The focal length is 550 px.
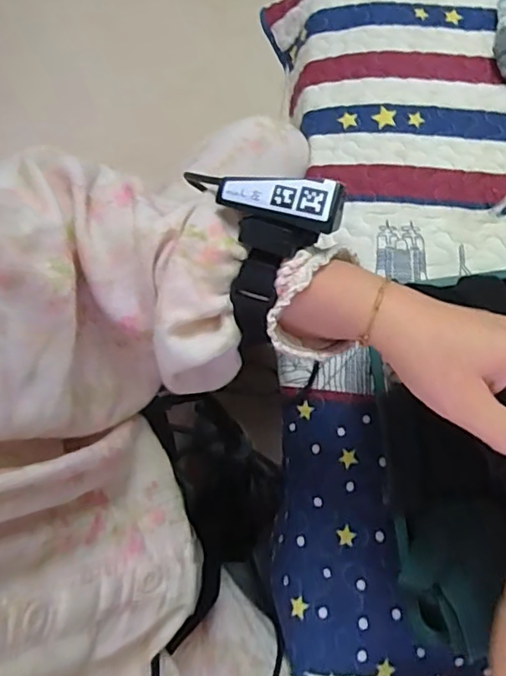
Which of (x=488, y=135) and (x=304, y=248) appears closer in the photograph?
(x=304, y=248)

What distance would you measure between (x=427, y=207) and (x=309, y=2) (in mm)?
330

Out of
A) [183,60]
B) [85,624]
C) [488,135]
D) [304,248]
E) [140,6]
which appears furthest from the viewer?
[183,60]

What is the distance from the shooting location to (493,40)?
522 mm

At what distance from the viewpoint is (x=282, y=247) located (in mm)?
302

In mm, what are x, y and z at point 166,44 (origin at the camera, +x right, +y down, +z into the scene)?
(-259, -877, 1542)

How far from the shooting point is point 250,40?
1454 millimetres

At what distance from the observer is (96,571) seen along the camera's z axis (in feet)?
1.205

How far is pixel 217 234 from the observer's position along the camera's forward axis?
12.20 inches

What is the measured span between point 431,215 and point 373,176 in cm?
7.1

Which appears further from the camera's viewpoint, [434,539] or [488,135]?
[488,135]

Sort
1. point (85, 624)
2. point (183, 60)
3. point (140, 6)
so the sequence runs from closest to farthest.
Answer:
point (85, 624)
point (140, 6)
point (183, 60)

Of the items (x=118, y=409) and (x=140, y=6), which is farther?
(x=140, y=6)

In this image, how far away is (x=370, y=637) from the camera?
0.459 metres

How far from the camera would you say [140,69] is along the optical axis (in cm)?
163.3

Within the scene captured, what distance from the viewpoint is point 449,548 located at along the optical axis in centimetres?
35.8

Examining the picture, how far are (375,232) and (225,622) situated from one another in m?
0.361

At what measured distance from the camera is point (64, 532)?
0.348m

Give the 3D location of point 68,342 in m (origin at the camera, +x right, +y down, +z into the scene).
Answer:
(-0.095, -0.001, 0.308)

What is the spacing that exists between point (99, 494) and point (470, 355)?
25.9 centimetres

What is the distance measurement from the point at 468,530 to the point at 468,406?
0.388 ft

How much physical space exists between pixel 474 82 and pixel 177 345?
44.8 cm

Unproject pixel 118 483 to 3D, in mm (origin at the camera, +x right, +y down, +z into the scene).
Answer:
(-88, 93, 413)
